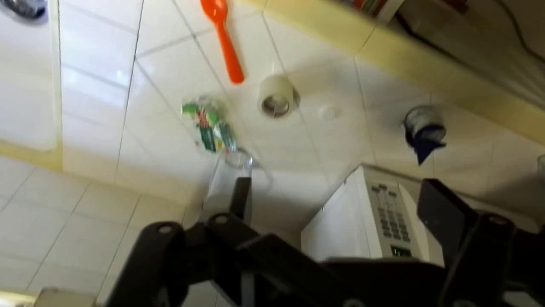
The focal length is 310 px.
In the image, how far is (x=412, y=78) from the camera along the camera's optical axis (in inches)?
19.30

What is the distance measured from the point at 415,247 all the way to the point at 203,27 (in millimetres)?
482

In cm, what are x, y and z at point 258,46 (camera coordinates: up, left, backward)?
(16.2, 2.4, -46.6)

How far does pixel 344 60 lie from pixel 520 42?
782 millimetres

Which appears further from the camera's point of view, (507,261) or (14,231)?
(14,231)

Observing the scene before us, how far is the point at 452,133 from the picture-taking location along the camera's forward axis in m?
0.564

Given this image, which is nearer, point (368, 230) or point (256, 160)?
point (368, 230)

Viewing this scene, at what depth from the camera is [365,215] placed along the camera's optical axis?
0.562m

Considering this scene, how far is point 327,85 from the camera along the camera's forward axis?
0.507m

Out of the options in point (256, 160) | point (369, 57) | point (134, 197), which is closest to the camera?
point (369, 57)

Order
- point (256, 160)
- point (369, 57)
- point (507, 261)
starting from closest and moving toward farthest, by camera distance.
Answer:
1. point (507, 261)
2. point (369, 57)
3. point (256, 160)

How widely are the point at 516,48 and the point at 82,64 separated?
1124mm

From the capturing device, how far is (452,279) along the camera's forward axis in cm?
7.7

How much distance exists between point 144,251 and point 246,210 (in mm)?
46

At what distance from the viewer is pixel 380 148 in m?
0.600

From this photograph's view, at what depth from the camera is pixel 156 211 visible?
0.717 meters

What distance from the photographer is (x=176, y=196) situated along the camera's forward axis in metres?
0.739

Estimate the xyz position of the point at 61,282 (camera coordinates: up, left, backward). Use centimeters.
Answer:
(-22.3, 37.3, -54.6)

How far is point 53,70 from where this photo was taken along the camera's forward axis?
0.512m

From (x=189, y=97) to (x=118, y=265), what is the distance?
1.169 ft

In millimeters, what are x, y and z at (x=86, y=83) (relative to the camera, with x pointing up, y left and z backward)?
(120, 318, -526)

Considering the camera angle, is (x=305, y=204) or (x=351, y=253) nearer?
(x=351, y=253)

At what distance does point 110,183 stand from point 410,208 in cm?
64.4
